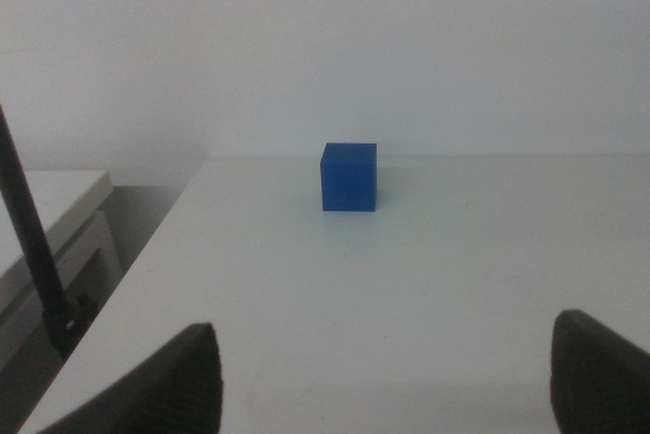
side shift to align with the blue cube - 0.03 m to the left
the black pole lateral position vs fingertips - 0.26 m to the left
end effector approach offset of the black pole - 0.30 m
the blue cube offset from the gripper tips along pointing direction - 0.39 m
